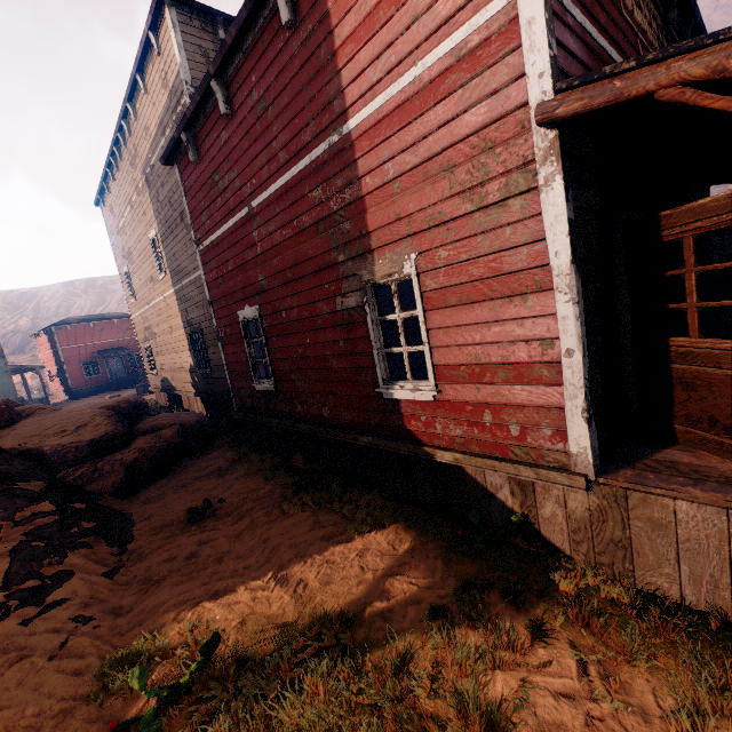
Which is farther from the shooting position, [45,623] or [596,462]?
[45,623]

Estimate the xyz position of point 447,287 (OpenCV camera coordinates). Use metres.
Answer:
(0.88, -0.84, 3.92)

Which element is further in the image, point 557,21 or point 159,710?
point 557,21

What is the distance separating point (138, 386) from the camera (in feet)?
90.7

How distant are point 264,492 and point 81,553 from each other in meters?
2.63

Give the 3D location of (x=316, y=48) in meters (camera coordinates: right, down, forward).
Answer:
(-0.61, -3.88, 4.48)

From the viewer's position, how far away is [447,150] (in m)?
3.56

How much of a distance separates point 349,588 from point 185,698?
1.61 meters

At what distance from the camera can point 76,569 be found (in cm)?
461

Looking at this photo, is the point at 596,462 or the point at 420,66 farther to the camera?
the point at 420,66

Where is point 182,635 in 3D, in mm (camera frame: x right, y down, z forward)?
(-1836, 2694, 3660)

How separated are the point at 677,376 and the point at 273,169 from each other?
5.85 meters

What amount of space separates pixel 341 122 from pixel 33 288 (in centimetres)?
10388

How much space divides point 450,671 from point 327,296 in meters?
4.45

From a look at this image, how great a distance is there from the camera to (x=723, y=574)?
2.73 m

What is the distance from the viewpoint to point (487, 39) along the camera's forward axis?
121 inches

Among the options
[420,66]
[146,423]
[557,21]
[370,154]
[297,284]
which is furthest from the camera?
[146,423]

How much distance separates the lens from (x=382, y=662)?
2.87m

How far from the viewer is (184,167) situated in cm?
814

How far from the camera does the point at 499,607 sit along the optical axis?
3.23m

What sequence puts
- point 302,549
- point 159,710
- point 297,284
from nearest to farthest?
point 159,710
point 302,549
point 297,284

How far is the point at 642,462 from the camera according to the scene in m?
3.36

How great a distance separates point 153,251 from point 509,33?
48.9 feet
